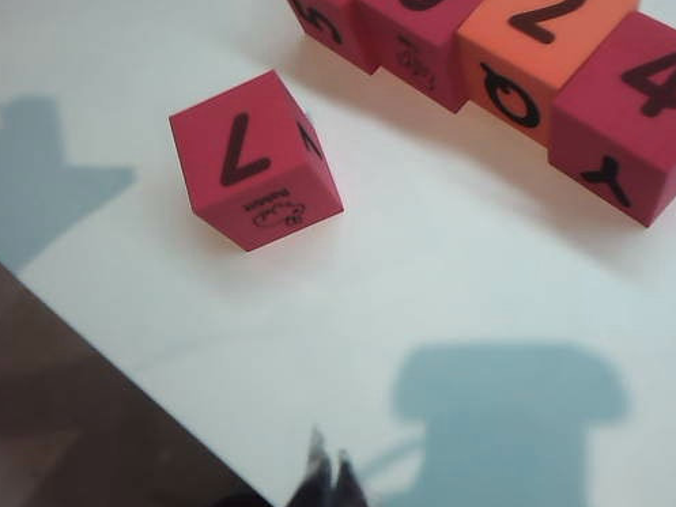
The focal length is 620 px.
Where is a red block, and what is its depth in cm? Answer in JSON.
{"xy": [260, 182], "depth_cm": 24.5}
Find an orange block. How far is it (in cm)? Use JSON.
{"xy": [547, 16], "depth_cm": 24.2}
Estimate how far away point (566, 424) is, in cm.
23.4
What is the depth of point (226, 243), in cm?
29.5
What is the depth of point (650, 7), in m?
0.292
